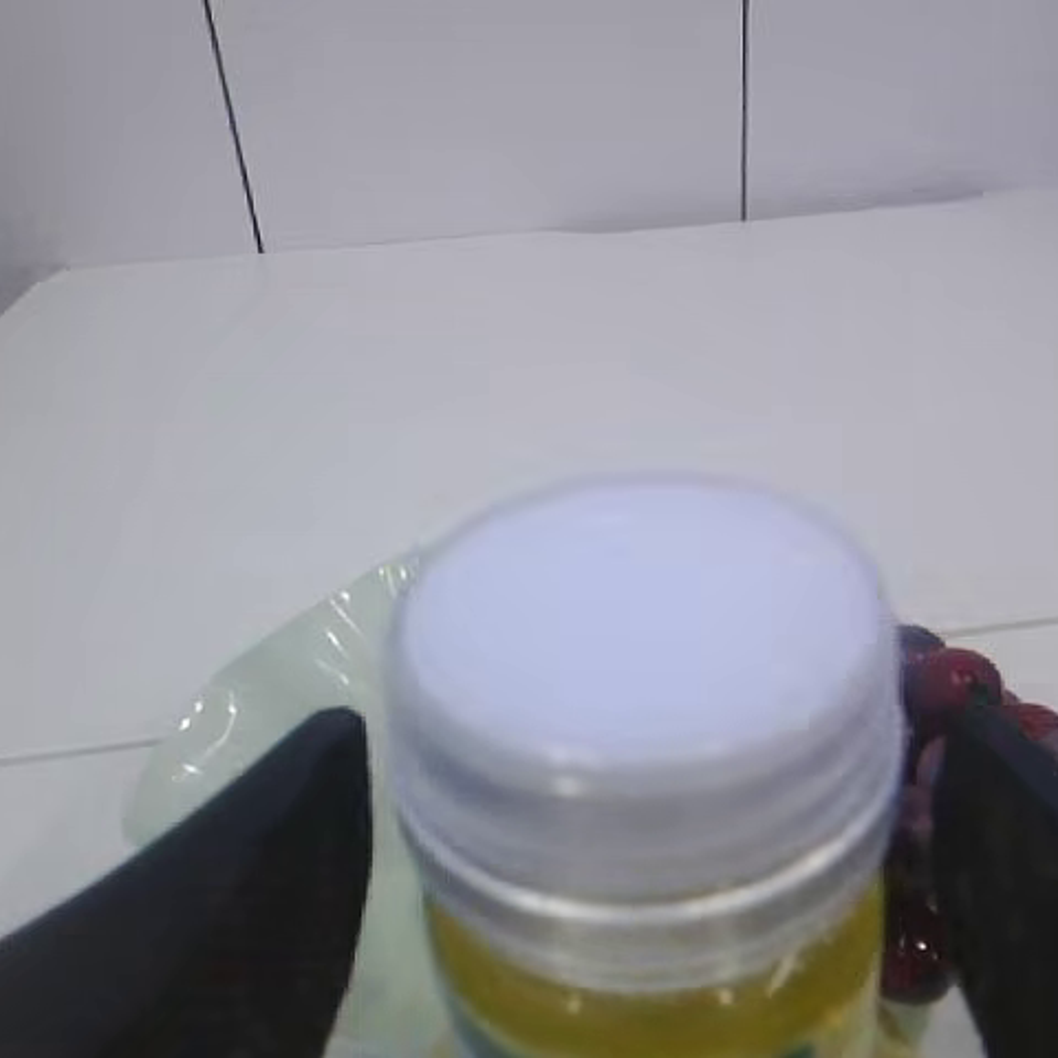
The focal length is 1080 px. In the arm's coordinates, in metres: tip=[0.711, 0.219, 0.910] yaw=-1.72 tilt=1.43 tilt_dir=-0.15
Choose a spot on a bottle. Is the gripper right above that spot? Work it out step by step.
Bottle: at (646, 728)
Going straight down, the gripper lands at: (656, 811)
Error right in the image ≈ 0.000 m
Error up in the image ≈ -0.032 m (measured parallel to the ground, though from here the point appears above the landing spot)
Image right, in the arm's axes = (cos(yaw), sin(yaw)) = (cos(-1.72), sin(-1.72)) = (-0.149, -0.989)
Image up, in the arm's axes = (-sin(yaw), cos(yaw)) = (0.989, -0.149)
Move = error right × image right + error up × image up = 0.000 × (-0.149, -0.989) + (-0.032) × (0.989, -0.149) = (-0.032, 0.005) m
New position = tip + move = (0.711, 0.219) + (-0.032, 0.005) = (0.679, 0.224) m
Length of the move = √((-0.032)² + 0.005²) = 0.032 m
Lined up (within 0.02 m)? 0.032 ≥ 0.02, so no
